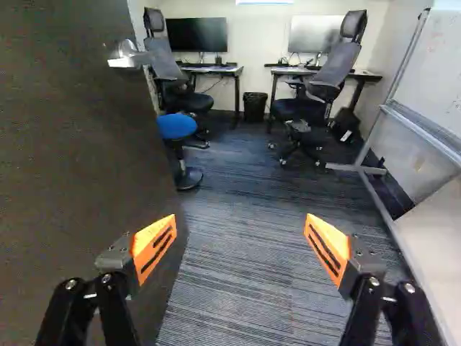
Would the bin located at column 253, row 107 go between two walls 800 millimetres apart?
Yes.

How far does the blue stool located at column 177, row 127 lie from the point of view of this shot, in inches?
45.9

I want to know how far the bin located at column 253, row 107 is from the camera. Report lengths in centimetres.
260.0

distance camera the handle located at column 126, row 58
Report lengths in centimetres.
43.6

